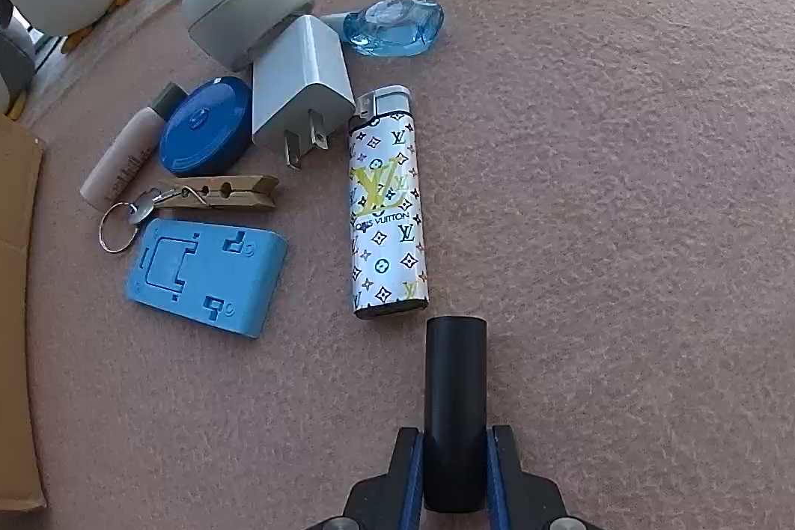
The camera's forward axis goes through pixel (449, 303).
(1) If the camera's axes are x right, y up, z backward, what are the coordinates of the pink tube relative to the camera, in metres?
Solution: [-0.154, 0.079, -0.167]
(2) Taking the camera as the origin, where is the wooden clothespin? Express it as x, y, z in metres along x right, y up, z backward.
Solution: [-0.085, 0.048, -0.152]
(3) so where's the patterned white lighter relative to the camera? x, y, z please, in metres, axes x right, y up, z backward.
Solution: [-0.020, 0.032, -0.135]
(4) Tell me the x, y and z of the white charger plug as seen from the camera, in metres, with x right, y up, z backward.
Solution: [-0.051, 0.079, -0.131]
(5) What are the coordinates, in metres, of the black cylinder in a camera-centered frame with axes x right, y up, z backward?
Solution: [0.000, -0.017, -0.119]
